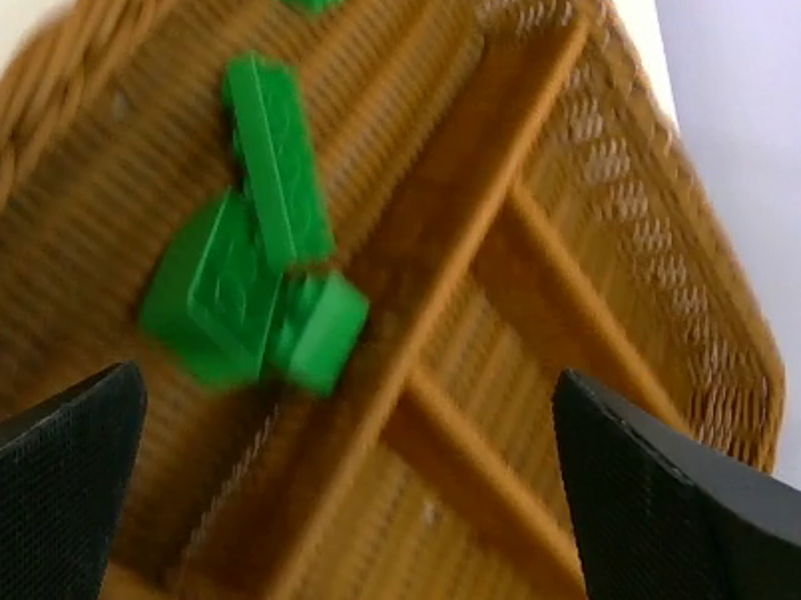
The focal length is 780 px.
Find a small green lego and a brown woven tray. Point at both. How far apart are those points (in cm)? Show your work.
Small green lego: at (323, 311), depth ≈ 23.4 cm
Brown woven tray: at (349, 565), depth ≈ 27.8 cm
Offset across the image ≈ 9.2 cm
Depth offset = 27.8 − 23.4 = 4.4 cm
Straight-line distance = √(offset across the image² + depth offset²) = √(9.2² + 4.4²) = 10.2 cm
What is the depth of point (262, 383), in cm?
25.0
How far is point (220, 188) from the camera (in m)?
0.243
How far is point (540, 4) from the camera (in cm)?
31.7
